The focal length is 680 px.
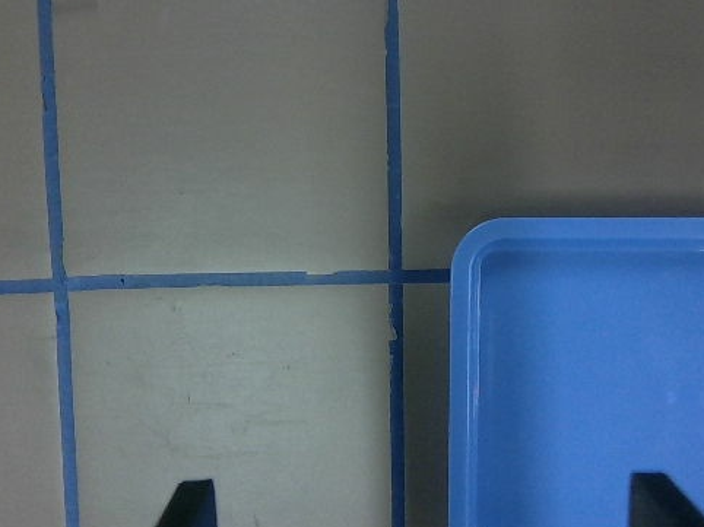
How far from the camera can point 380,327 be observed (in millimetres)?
489

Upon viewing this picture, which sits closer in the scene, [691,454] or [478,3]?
[478,3]

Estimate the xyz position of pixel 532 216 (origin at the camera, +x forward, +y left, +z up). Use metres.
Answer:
(0.482, -0.129, 0.034)

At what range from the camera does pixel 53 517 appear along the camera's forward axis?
0.503m

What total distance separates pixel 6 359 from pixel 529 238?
37.8 centimetres

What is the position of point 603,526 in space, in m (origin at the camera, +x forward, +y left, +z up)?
(0.504, -0.187, -0.195)

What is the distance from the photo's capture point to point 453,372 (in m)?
0.464

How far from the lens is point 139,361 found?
19.32 inches

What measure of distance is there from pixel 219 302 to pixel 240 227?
2.22 inches

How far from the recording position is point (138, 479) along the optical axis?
1.640 feet

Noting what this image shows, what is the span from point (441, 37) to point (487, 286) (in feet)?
0.588

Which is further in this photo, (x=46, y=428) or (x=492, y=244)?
(x=46, y=428)

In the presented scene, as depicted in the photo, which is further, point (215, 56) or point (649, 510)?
point (215, 56)

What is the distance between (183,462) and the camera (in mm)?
499

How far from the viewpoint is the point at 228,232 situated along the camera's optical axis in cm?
48.1

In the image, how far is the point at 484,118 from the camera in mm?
475

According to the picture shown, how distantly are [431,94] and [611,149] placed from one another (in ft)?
0.441

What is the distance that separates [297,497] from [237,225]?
20.4 cm

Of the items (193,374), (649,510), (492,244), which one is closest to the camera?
(649,510)

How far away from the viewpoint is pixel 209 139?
47.4 cm

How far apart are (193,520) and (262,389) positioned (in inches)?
14.50

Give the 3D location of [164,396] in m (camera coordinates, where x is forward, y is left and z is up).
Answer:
(0.494, 0.135, -0.096)

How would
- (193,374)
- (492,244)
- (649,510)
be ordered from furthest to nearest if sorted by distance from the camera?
1. (193,374)
2. (492,244)
3. (649,510)
